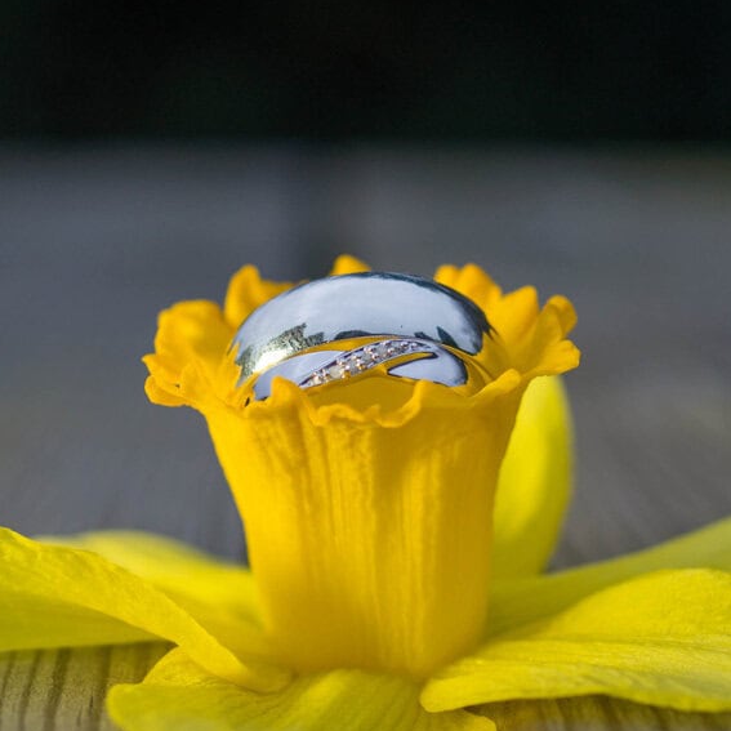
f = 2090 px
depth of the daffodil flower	16.7 cm
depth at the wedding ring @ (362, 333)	16.9 cm
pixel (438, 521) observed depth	16.7 cm
